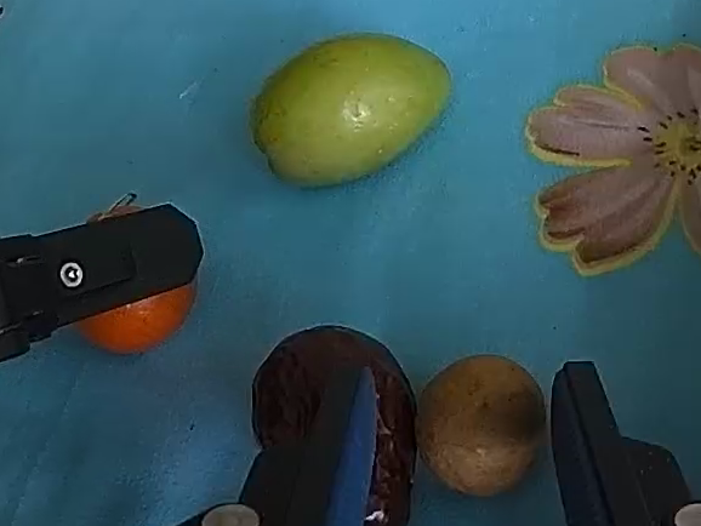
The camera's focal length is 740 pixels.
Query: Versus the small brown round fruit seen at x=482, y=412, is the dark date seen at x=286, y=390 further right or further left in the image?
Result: left
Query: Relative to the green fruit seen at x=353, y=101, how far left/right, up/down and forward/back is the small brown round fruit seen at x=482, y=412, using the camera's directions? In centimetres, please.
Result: 2.9 right, then 6.1 down, then 5.2 back
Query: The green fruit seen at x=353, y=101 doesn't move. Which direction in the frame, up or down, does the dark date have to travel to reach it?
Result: up
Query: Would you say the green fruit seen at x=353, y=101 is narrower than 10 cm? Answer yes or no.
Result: yes
